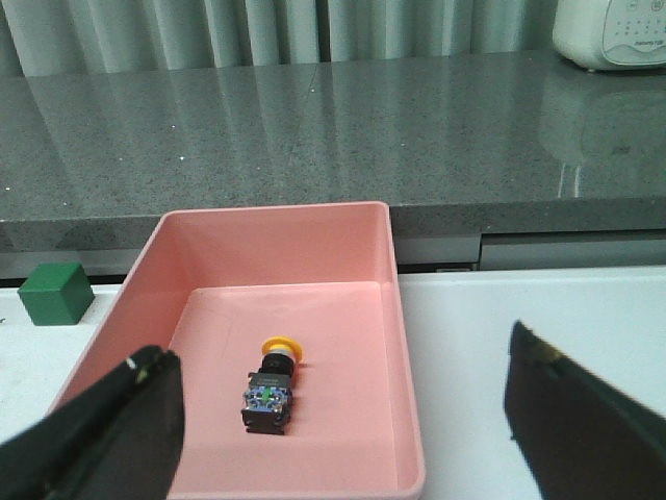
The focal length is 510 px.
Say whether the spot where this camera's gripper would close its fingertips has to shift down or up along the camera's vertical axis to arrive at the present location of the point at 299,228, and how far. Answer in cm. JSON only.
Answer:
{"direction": "up", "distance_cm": 4.2}

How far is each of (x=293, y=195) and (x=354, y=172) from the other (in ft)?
0.286

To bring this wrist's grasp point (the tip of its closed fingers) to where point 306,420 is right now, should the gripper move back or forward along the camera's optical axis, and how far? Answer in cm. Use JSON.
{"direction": "forward", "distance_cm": 32.1}

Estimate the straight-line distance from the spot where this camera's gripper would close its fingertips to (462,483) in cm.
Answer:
32.1

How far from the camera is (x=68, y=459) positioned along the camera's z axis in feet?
0.242

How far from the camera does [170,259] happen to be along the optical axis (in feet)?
1.769

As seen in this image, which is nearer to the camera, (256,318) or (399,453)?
(399,453)

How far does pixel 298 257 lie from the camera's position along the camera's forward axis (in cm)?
56.8

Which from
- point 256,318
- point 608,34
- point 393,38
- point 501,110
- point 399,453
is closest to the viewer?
point 399,453

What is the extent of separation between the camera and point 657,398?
0.435 metres

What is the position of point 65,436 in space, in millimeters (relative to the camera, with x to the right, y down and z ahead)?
(-40, 30, 78)

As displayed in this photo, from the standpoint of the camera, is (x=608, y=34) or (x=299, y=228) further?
(x=608, y=34)

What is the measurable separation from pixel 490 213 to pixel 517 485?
0.881ft

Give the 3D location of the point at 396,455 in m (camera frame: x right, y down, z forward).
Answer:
(0.051, 0.166, 0.393)

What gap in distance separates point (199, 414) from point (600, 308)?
407mm

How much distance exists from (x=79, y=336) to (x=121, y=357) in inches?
6.05

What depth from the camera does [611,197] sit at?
53.2cm

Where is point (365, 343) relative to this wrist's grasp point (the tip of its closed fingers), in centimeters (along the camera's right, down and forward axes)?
(3.3, 7.2, 39.0)

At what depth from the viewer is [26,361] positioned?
1.712 feet

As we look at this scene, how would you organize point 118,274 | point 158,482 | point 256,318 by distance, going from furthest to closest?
point 118,274 > point 256,318 > point 158,482

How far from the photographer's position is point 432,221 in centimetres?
55.6

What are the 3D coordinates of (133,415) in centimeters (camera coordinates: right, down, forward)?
(-3.6, 3.3, 9.5)

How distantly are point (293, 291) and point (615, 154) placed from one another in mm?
414

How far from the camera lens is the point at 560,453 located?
92 millimetres

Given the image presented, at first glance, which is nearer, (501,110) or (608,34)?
(501,110)

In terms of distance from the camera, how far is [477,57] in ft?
3.337

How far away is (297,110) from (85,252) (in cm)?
38.9
